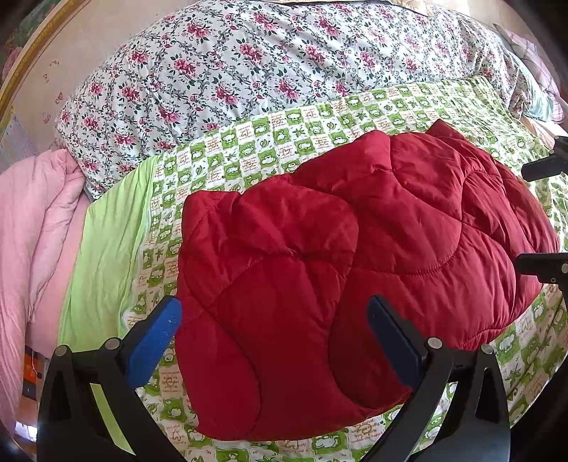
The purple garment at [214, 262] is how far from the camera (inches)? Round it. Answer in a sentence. I can't tell, because I don't see any purple garment.
Can you see the green-and-white patterned bedsheet? yes
Do you think the spot at [205, 63] or the red quilted padded garment at [355, 256] is closer to the camera? Answer in a sentence. Of the spot at [205, 63] and the red quilted padded garment at [355, 256], nearest the camera position is the red quilted padded garment at [355, 256].
Is a floral duvet in the frame? yes
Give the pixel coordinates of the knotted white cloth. I don't see the knotted white cloth anywhere in the frame.
Depth comparison between the spot at [459, 202] and the plain light-green sheet strip: which is farther? Answer in a sentence. Looking at the spot at [459, 202] and the plain light-green sheet strip, the one further back is the plain light-green sheet strip.
